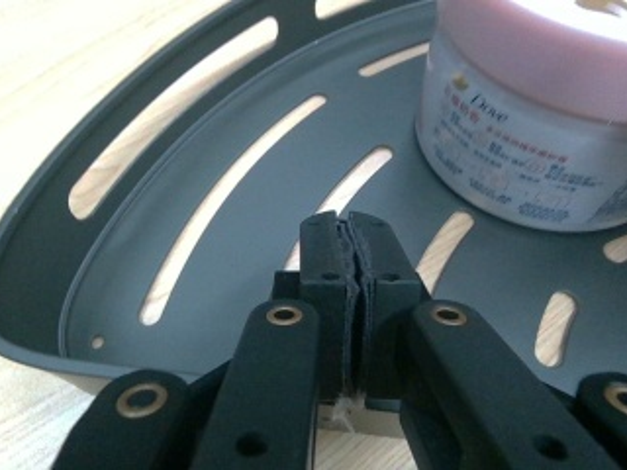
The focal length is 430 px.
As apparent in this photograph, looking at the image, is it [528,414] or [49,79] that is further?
[49,79]

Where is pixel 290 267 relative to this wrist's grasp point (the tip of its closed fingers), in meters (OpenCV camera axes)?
(-0.014, 0.004, 0.023)

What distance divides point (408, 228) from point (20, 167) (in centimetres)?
15.8

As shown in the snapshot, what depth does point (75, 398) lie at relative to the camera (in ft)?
0.406

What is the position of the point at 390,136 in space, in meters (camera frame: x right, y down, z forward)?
(0.031, -0.040, 0.170)

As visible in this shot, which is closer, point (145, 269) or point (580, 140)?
point (580, 140)

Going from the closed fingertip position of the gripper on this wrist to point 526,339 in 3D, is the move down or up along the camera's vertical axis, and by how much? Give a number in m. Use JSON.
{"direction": "down", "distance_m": 0.021}

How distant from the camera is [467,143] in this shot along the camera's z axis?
0.133m

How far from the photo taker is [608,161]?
11.4 cm

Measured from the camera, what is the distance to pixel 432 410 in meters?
0.065

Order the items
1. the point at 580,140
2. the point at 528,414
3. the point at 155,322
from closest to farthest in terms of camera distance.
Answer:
the point at 528,414
the point at 580,140
the point at 155,322

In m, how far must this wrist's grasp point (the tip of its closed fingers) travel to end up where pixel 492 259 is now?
0.052

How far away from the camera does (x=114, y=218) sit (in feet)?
0.494

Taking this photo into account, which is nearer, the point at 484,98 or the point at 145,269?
the point at 484,98

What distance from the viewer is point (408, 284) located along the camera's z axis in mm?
75

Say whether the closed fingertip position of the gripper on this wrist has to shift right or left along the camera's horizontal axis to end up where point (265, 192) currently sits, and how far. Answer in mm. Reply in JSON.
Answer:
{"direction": "left", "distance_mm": 25}

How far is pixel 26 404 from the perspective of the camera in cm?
12.3

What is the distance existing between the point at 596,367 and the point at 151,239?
13.7 cm

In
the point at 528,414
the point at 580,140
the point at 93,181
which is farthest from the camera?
the point at 93,181

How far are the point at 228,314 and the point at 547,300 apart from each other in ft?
0.305

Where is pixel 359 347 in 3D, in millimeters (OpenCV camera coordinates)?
(8, 21, 78)

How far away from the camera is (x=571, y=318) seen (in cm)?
11.7

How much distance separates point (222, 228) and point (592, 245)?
0.403 feet

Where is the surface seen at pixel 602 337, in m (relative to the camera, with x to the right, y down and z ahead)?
(0.075, 0.027, 0.113)

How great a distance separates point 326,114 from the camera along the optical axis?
0.177 m

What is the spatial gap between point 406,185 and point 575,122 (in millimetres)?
61

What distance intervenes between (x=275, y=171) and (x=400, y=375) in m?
0.105
